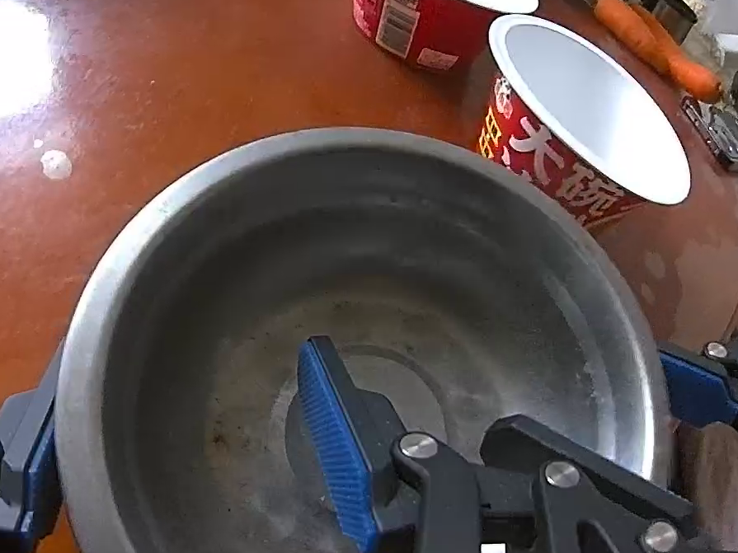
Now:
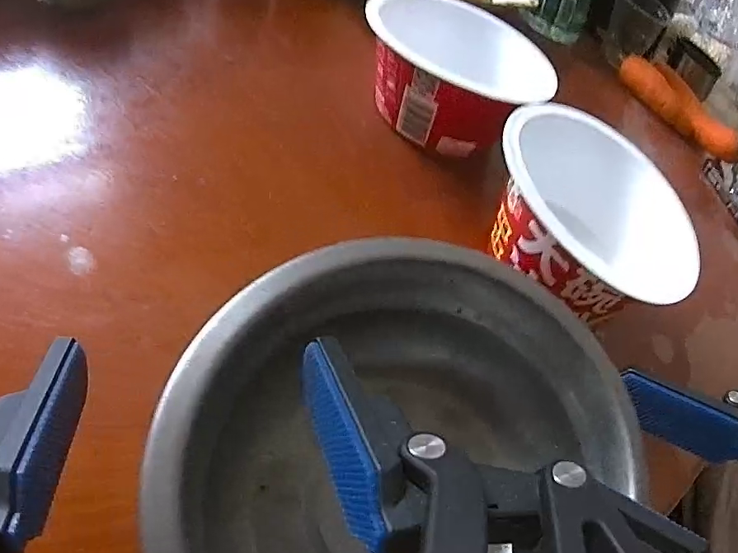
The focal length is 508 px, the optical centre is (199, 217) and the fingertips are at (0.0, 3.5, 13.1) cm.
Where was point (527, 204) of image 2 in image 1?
[518, 99]
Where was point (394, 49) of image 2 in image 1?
out of view
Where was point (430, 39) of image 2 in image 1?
out of view
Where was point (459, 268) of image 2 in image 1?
[448, 165]
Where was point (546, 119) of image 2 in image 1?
[530, 27]
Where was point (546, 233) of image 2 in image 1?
[539, 127]
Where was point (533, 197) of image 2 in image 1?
[524, 92]
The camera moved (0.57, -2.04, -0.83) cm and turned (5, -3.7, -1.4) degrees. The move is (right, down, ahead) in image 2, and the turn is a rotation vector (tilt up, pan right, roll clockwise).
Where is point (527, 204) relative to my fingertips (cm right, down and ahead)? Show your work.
Match in image 1: (518, 99)
Lens distortion: too large to triangulate
Depth by eye ≈ 14.8 cm
Right of the camera ≈ 11.3 cm
Down from the camera ≈ -0.4 cm
Offset = (right, down, depth) - fingertips = (11.3, -0.4, 14.8) - (0.0, 3.5, 13.1) = (11.3, -3.9, 1.7) cm
Between the fingers? no
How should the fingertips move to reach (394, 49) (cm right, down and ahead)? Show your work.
Match in image 1: out of view, so can't triangulate
Depth by eye ≈ 20.7 cm
Right of the camera ≈ 8.8 cm
Down from the camera ≈ -7.5 cm
Offset = (right, down, depth) - fingertips = (8.8, -7.5, 20.7) - (0.0, 3.5, 13.1) = (8.8, -11.0, 7.6) cm
Between the fingers? no
